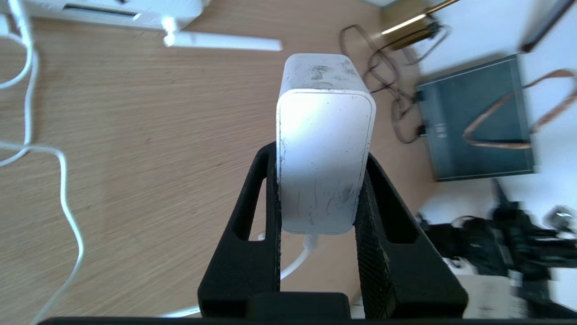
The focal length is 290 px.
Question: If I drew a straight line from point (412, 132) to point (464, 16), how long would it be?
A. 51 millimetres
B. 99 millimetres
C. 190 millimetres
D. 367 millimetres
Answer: D.

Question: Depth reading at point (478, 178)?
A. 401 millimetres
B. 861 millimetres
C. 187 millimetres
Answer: B.

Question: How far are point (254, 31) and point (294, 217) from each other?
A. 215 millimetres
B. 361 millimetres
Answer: B.

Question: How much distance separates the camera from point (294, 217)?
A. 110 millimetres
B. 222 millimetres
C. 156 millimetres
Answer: A.

